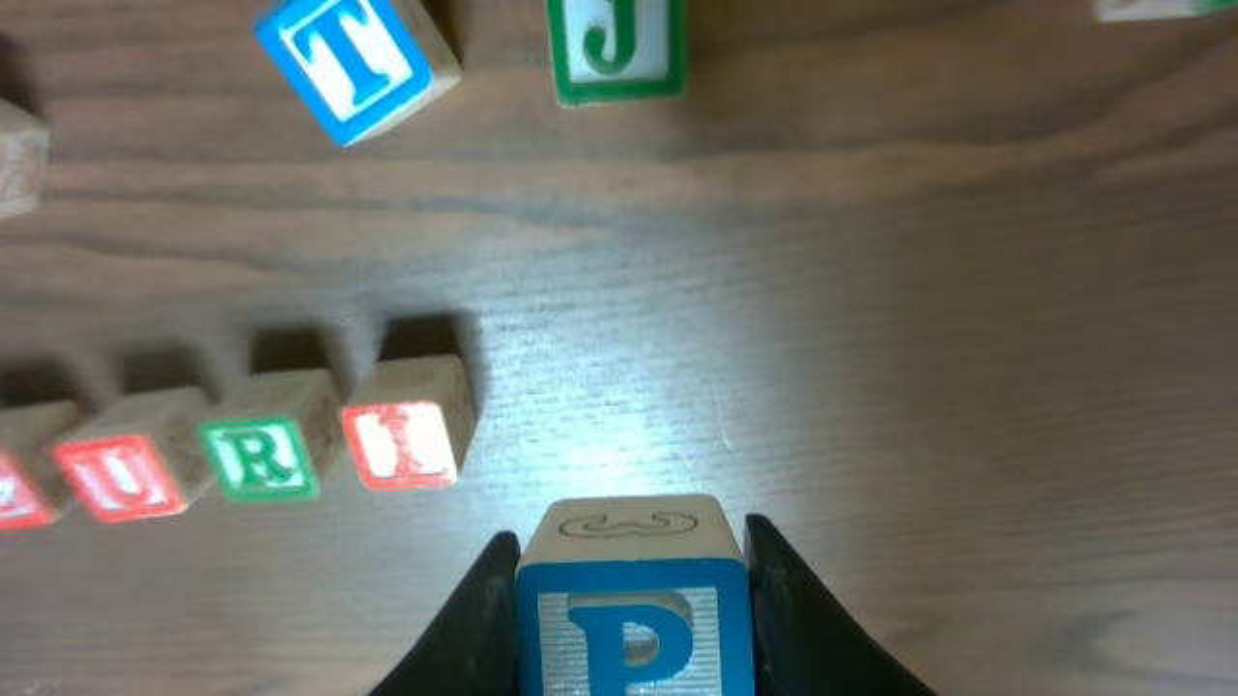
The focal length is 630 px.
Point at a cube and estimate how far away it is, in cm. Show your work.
Pixel: (633, 608)
Opposite edges: (517, 595), (747, 595)
Apparent size = 747 − 517 = 230 px
Real size ≈ 2.9 cm
Distance = focal length × real size ÷ apparent size = 630 × 2.9 ÷ 230 = 7.9 cm
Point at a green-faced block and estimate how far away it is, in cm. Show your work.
Pixel: (616, 37)
Opposite edges: (552, 53), (685, 53)
Apparent size = 685 − 552 = 133 px
Real size ≈ 3.0 cm
Distance = focal length × real size ÷ apparent size = 630 × 3.0 ÷ 133 = 14.2 cm
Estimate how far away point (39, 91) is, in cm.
17.4
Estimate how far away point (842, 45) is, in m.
0.166
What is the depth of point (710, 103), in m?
0.173
